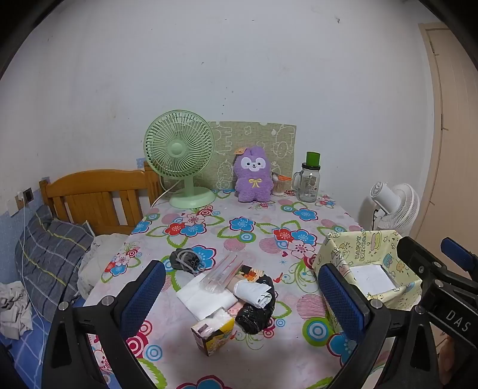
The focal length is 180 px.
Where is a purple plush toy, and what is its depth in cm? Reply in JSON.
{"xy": [254, 184], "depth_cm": 63.8}
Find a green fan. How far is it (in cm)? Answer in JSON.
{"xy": [178, 139], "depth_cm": 46.7}
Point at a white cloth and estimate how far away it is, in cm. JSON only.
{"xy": [201, 303], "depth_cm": 25.0}
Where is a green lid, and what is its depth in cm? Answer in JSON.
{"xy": [312, 158], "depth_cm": 60.9}
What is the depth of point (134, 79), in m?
0.54
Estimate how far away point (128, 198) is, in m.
0.74
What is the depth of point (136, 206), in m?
0.76
